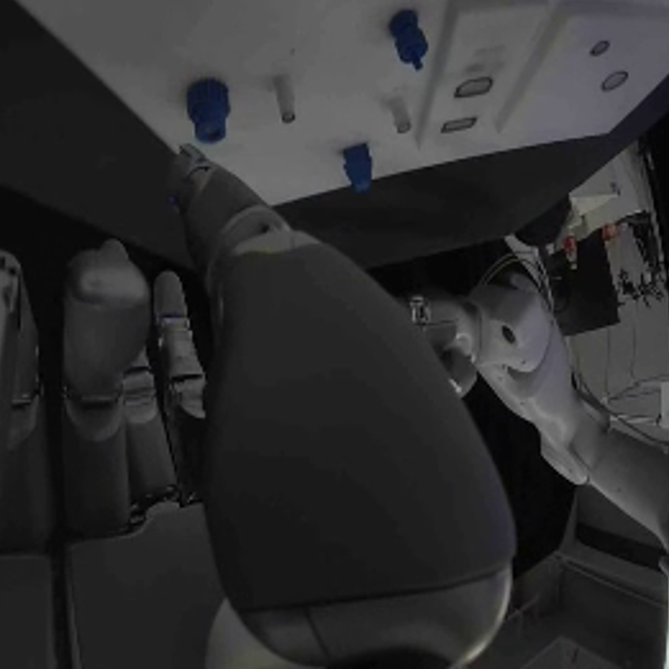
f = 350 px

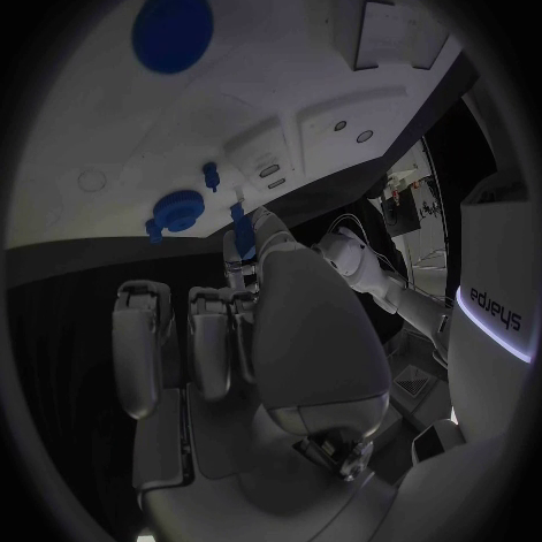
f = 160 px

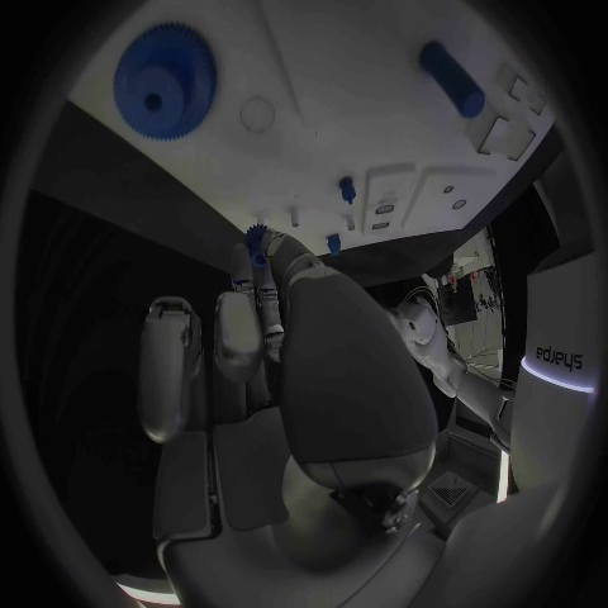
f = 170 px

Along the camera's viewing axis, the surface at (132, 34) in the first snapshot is 4.0 inches out.
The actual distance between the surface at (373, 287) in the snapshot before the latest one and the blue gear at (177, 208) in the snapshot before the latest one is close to 19.7 inches.
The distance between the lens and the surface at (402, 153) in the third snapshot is 4.7 inches.
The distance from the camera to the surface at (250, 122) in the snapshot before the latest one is 3.9 inches.
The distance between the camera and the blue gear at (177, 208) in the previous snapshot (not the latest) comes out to 5.9 inches.
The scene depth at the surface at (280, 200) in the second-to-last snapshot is 12.2 inches.
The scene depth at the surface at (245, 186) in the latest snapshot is 5.9 inches.
